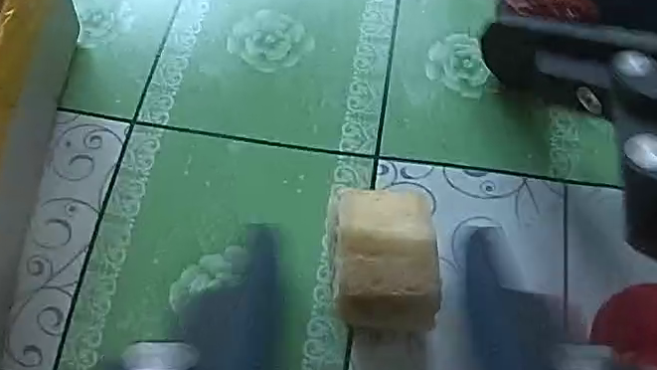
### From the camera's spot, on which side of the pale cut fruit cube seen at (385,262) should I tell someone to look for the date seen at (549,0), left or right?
Right.

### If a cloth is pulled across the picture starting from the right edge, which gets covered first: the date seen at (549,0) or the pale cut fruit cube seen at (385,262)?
The date.

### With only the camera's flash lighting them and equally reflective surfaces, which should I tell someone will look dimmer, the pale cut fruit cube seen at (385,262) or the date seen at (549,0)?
The date.

